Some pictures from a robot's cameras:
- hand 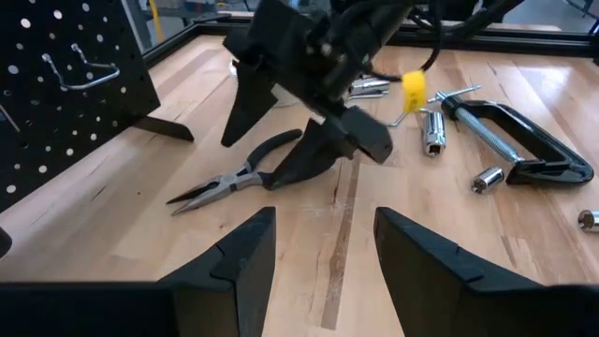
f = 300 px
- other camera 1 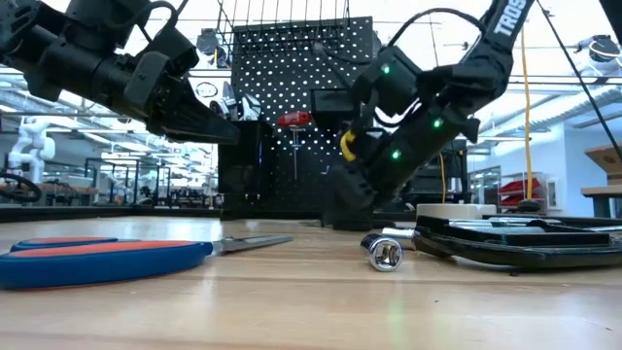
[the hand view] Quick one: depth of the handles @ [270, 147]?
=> roughly 31.7 centimeters
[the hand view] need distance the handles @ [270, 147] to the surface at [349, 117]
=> roughly 11.9 centimeters
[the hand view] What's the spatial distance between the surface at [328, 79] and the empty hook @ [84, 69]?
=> roughly 21.7 centimeters
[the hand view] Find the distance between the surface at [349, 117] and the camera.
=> roughly 22.0 centimeters
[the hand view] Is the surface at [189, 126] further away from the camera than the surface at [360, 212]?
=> yes
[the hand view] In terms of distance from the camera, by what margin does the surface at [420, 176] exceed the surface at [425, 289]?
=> roughly 21.6 centimeters
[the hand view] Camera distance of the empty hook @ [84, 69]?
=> roughly 26.8 centimeters
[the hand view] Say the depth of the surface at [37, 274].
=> roughly 21.5 centimeters
